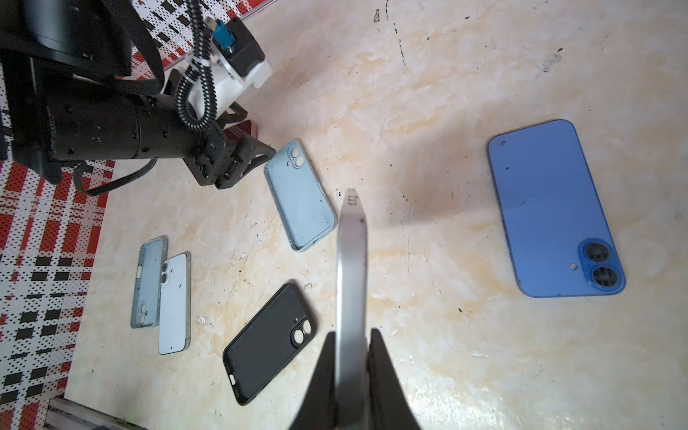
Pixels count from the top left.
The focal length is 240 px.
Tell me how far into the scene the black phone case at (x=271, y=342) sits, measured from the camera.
The depth is 31.2 cm.
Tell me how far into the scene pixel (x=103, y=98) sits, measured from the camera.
The depth is 17.9 cm.
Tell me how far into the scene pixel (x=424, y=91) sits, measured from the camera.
The depth is 29.4 cm.
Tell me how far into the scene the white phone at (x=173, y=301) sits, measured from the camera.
The depth is 40.6 cm.
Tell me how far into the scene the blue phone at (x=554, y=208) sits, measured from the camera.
The depth is 21.1 cm.
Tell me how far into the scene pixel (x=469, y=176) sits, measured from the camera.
The depth is 25.3 cm.
